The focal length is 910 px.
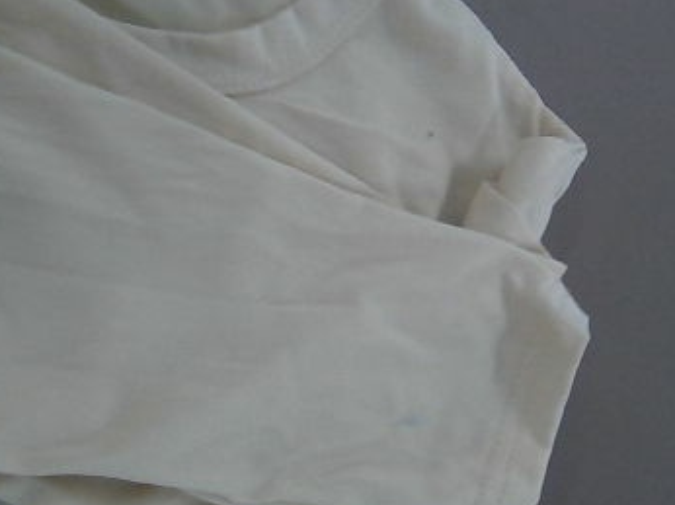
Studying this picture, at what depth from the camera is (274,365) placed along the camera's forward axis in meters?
0.271

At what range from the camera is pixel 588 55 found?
337 mm

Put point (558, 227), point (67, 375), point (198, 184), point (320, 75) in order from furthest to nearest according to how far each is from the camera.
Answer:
point (558, 227) > point (320, 75) > point (198, 184) > point (67, 375)

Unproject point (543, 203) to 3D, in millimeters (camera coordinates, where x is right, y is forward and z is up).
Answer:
(69, 304, 17)

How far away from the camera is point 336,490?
0.875ft

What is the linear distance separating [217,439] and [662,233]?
0.198 m

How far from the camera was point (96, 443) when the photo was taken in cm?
24.7

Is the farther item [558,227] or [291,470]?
[558,227]

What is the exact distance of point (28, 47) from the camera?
248 mm

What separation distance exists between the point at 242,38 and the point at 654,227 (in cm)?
17.9

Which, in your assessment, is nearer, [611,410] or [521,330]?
[521,330]

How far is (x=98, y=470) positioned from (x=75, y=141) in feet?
0.291

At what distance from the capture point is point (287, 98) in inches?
11.11

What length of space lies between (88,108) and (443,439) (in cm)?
14.1

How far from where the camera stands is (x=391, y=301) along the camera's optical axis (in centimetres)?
28.6

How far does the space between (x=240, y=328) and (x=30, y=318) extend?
58mm

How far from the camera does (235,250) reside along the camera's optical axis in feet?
0.888

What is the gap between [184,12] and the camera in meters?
0.269

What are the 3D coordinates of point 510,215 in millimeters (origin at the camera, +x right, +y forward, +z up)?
(57, 299, 12)

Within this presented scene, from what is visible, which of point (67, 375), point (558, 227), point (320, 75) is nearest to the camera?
point (67, 375)

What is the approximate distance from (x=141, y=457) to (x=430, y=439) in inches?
3.40

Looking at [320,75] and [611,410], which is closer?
[320,75]

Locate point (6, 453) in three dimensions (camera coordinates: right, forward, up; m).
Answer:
(-0.085, 0.239, -0.052)
